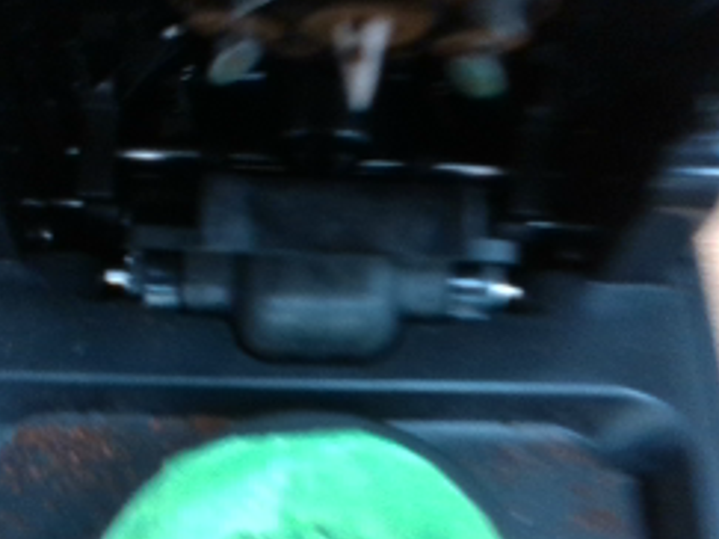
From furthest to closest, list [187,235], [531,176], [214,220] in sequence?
1. [531,176]
2. [187,235]
3. [214,220]

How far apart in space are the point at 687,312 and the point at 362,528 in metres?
0.057

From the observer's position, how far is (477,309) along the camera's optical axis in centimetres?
13.0

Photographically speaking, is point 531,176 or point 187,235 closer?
point 187,235

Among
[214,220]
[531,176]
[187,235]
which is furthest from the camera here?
[531,176]

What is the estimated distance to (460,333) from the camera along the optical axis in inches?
5.05

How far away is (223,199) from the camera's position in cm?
9.7

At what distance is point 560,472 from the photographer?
0.427 feet

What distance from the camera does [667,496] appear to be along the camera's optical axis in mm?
125

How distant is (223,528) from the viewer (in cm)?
11.5

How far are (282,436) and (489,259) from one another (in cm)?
3.7

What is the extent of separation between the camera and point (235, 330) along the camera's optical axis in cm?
12.4

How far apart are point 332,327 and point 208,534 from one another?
31mm

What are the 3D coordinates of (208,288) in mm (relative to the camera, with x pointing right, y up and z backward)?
(-21, -3, -124)

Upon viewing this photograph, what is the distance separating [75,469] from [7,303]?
0.079 ft

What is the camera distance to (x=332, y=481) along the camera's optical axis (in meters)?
0.119

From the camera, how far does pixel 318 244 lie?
0.099 metres

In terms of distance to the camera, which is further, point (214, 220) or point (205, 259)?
point (205, 259)

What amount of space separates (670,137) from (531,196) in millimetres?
32

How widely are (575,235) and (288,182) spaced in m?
0.057

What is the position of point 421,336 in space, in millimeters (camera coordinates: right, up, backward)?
(9, -9, -127)

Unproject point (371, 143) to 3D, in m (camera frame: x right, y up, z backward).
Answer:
(0.002, 0.019, -0.135)
